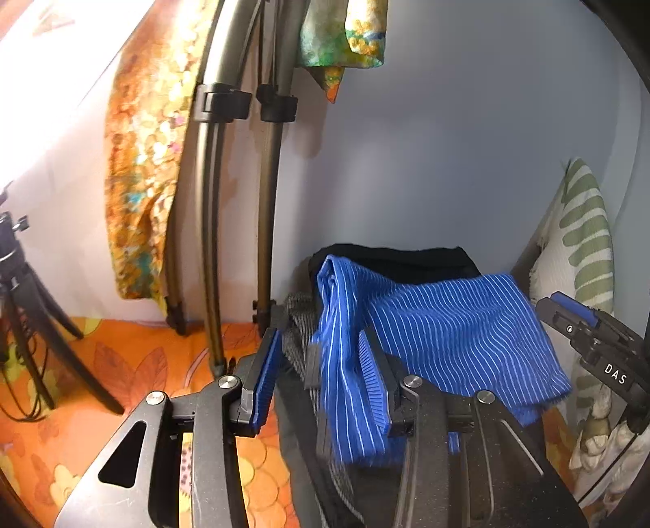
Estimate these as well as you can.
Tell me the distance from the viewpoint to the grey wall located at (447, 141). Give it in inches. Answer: 8.7
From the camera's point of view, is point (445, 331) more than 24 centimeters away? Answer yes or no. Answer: no
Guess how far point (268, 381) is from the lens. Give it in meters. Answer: 0.085
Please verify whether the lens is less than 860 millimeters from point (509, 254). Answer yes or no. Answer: yes
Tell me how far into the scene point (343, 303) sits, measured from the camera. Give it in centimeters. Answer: 13.2
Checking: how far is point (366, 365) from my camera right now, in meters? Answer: 0.100
